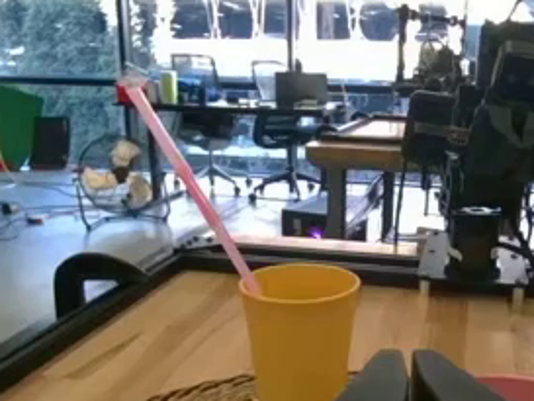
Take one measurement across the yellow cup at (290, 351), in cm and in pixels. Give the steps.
True size ≈ 6.2 cm
Edge pixels: (253, 351), (349, 351)
Apparent size = 349 − 253 = 96 px
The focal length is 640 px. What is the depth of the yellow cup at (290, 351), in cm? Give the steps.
Depth = focal length × true size ÷ apparent size = 640 × 6.2 ÷ 96 = 41.3 cm
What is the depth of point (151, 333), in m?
0.615
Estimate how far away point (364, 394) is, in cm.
8.6
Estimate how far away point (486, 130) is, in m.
0.535
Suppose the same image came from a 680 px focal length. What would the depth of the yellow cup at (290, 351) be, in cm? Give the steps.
Depth = focal length × true size ÷ apparent size = 680 × 6.2 ÷ 96 = 43.9 cm
